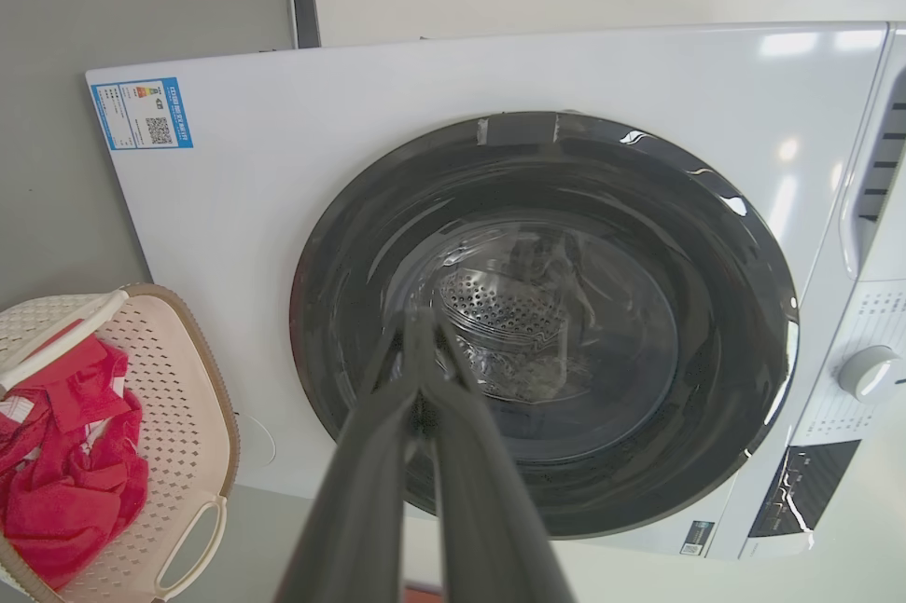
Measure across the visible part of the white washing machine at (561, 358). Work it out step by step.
True size: about 53.1 cm
Endpoints: (554, 34), (566, 537)
Apparent size = sqrt((566 - 554)^2 + (537 - 34)^2) = 503 px
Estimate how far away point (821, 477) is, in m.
0.493
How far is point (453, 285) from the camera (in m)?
0.536
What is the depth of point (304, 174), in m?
0.500
